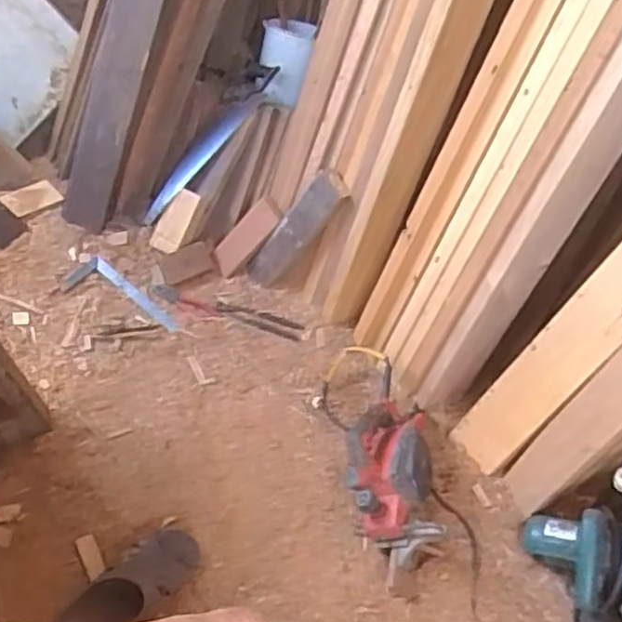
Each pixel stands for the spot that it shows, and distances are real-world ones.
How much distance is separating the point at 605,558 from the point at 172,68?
1373 mm

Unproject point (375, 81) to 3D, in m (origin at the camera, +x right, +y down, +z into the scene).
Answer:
(0.112, -0.428, 1.336)

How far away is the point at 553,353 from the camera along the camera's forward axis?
1.258m

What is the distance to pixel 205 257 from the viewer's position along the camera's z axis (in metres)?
1.682

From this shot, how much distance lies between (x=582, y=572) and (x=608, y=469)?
21.3 cm

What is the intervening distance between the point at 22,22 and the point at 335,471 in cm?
123.7

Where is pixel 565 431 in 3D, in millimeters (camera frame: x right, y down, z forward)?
(433, 210, 1270)

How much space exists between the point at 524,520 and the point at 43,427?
3.068 ft

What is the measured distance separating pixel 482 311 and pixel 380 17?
1.892 feet

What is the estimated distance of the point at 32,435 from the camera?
134.0 centimetres

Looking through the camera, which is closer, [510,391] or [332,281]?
[510,391]

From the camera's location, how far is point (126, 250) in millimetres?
1684

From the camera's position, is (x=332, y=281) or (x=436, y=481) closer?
(x=436, y=481)

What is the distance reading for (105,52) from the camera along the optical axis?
5.127ft

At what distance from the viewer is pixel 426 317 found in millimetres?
1407

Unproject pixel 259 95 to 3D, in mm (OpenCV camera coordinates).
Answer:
(-128, -505, 1648)

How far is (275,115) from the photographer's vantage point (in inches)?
64.94

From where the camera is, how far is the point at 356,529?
1304mm

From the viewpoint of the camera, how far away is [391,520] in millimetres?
1259

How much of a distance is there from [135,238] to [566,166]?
993 millimetres

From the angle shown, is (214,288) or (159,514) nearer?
(159,514)
